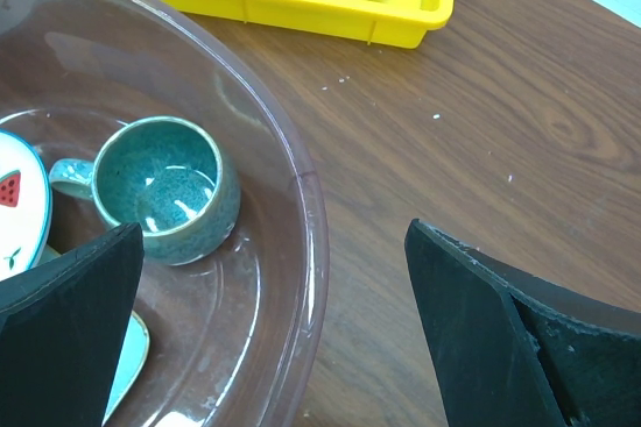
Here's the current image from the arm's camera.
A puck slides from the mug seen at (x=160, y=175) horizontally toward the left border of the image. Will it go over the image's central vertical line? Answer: no
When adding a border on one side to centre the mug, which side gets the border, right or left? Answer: left
